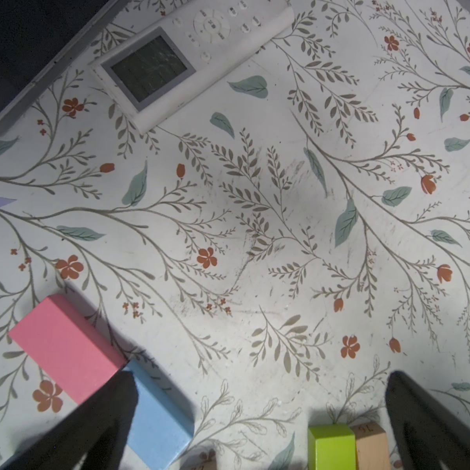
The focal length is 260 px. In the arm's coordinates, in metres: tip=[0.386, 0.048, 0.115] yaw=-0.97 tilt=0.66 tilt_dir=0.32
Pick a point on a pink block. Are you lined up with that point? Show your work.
Pink block: at (67, 349)
Where the gripper would land if lowered straight down: (232, 331)
Error right in the picture ≈ -0.100 m
Error up in the picture ≈ -0.003 m
Picture right, in the arm's axes = (cos(yaw), sin(yaw)) = (cos(-0.97), sin(-0.97)) = (0.565, -0.825)
Picture up, in the arm's axes = (-sin(yaw), cos(yaw)) = (0.825, 0.565)
Move = error right * picture right + error up * picture up = -0.100 * (0.565, -0.825) + (-0.003) * (0.825, 0.565) = (-0.059, 0.081) m
New position = tip + move = (0.386, 0.048) + (-0.059, 0.081) = (0.327, 0.129) m
Distance to move = sqrt((-0.059)^2 + 0.081^2) = 0.100 m
Lined up (within 0.02 m)? 0.100 >= 0.02, so no
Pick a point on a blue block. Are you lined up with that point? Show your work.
Blue block: at (161, 423)
Where the gripper would land if lowered straight down: (232, 331)
Error right in the picture ≈ -0.044 m
Error up in the picture ≈ -0.047 m
Picture right, in the arm's axes = (cos(yaw), sin(yaw)) = (cos(-0.97), sin(-0.97)) = (0.565, -0.825)
Picture up, in the arm's axes = (-sin(yaw), cos(yaw)) = (0.825, 0.565)
Move = error right * picture right + error up * picture up = -0.044 * (0.565, -0.825) + (-0.047) * (0.825, 0.565) = (-0.064, 0.010) m
New position = tip + move = (0.386, 0.048) + (-0.064, 0.010) = (0.322, 0.058) m
Distance to move = sqrt((-0.064)^2 + 0.010^2) = 0.065 m
Lined up (within 0.02 m)? 0.065 >= 0.02, so no
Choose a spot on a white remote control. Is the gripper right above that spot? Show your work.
White remote control: at (177, 53)
Where the gripper would land if lowered straight down: (232, 331)
Error right in the picture ≈ -0.043 m
Error up in the picture ≈ 0.185 m
Picture right, in the arm's axes = (cos(yaw), sin(yaw)) = (cos(-0.97), sin(-0.97)) = (0.565, -0.825)
Picture up, in the arm's axes = (-sin(yaw), cos(yaw)) = (0.825, 0.565)
Move = error right * picture right + error up * picture up = -0.043 * (0.565, -0.825) + 0.185 * (0.825, 0.565) = (0.128, 0.140) m
New position = tip + move = (0.386, 0.048) + (0.128, 0.140) = (0.514, 0.188) m
Distance to move = sqrt(0.128^2 + 0.140^2) = 0.190 m
Lined up (within 0.02 m)? 0.190 >= 0.02, so no
